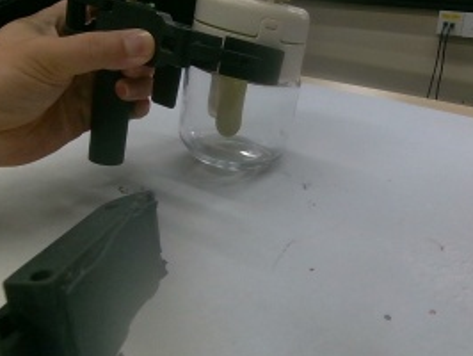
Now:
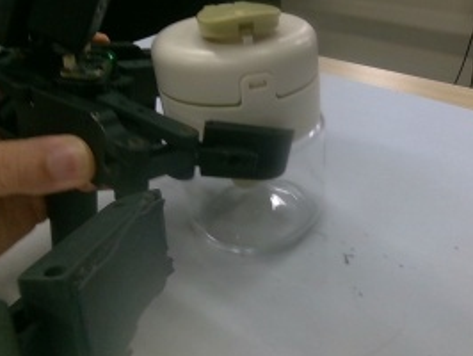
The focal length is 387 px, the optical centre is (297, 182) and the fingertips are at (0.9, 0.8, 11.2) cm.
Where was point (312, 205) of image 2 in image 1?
[277, 147]
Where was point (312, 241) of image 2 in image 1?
[277, 175]
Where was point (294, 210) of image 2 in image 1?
[260, 145]
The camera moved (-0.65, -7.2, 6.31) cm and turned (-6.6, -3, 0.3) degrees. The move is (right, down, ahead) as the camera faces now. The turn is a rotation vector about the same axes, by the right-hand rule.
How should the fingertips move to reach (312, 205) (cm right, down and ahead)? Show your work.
Match in image 1: (277, 147)
Lens distortion: small
With the camera's turn undone = (277, 147) rotated by (6.6, 3, -0.3) degrees = (297, 102)
Parallax in y = 102 - 205 = -103 px
Pixels from centre = 102 - 182 = -80 px
Depth = (focal length * move down - pixels from centre * move ahead) / parallax = (387 * (-7.2) - (-80) * 6.31) / (-103) = (-2786.4 - (-504.8)) / (-103) = -2281.6 / (-103) = 22.2 cm
Right of the camera = (x - centre x) * depth / focal length = (312 - 297) * 22.2 / 387 = 0.9 cm
Down from the camera = (y - centre y) * depth / focal length = (205 - 182) * 22.2 / 387 = 1.3 cm
From the fingertips = (right, down, depth) - fingertips = (0.9, 1.3, 22.2) - (0.9, 0.8, 11.2) = (0.0, 0.5, 11.0) cm
Between the fingers? no
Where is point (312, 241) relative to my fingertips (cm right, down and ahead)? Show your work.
Match in image 1: (277, 175)
Lens distortion: small
With the camera's turn undone = (277, 175) rotated by (6.6, 3, -0.3) degrees = (297, 130)
Parallax in y = 130 - 241 = -111 px
Pixels from centre = 130 - 182 = -52 px
Depth = (focal length * move down - pixels from centre * move ahead) / parallax = (387 * (-7.2) - (-52) * 6.31) / (-111) = (-2786.4 - (-328.12)) / (-111) = -2458.28 / (-111) = 22.1 cm
Right of the camera = (x - centre x) * depth / focal length = (312 - 297) * 22.1 / 387 = 0.9 cm
Down from the camera = (y - centre y) * depth / focal length = (241 - 182) * 22.1 / 387 = 3.4 cm
From the fingertips = (right, down, depth) - fingertips = (0.9, 3.4, 22.1) - (0.9, 0.8, 11.2) = (0.0, 2.6, 10.9) cm
Between the fingers? no
